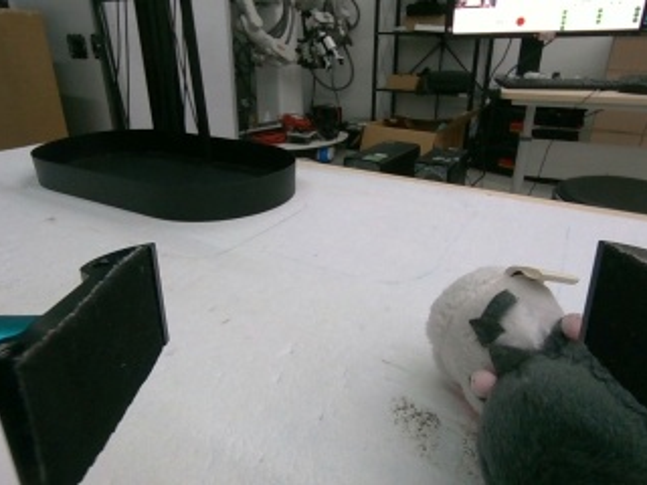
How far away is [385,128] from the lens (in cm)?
266.5

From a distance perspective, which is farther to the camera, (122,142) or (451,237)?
(122,142)

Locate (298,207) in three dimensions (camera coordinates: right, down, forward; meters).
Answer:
(-0.022, -0.031, 0.384)

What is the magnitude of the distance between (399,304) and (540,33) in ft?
5.221

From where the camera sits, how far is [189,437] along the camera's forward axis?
16.2 cm

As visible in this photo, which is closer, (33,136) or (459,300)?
(459,300)

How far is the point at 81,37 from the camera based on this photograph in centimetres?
191.9

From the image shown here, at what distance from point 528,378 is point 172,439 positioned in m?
0.124

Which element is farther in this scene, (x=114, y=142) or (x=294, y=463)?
(x=114, y=142)

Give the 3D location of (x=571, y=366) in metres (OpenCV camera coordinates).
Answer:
(0.068, 0.034, 0.120)

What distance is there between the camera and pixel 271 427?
16.6 cm

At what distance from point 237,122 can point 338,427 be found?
8.630 ft

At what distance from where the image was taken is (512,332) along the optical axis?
139 millimetres

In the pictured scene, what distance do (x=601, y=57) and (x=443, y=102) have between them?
0.956 metres

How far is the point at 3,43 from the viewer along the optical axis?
153.3 cm

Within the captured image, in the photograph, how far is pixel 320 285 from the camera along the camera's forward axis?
0.859 ft

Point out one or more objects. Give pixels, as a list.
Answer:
- black tray [164,174]

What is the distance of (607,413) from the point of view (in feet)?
0.305
